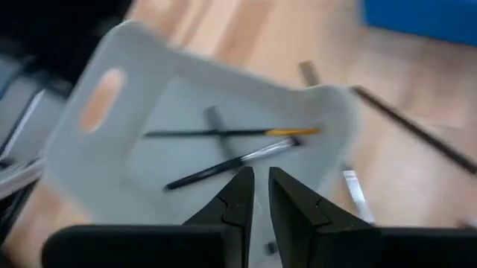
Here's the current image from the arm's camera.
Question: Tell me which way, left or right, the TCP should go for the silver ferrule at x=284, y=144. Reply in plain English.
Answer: Relative to the gripper, the silver ferrule at x=284, y=144 is on the right.

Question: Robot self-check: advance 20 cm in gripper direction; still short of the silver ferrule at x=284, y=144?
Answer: No

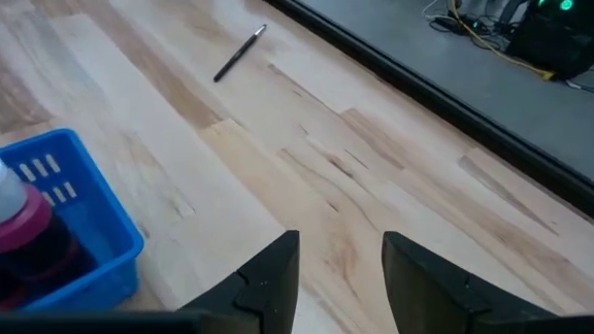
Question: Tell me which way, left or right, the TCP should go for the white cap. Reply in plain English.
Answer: Relative to the gripper, the white cap is on the left.

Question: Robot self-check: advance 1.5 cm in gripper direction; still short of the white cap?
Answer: Yes

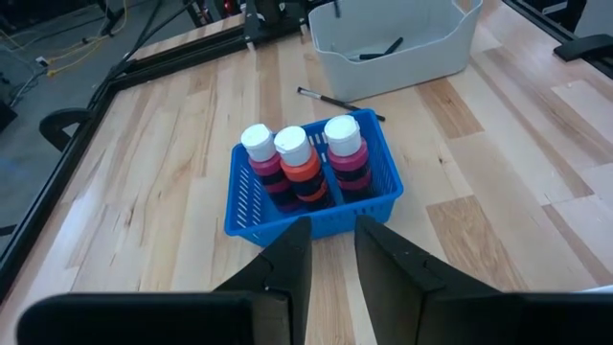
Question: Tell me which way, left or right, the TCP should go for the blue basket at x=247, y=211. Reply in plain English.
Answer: Relative to the gripper, the blue basket is on the left.

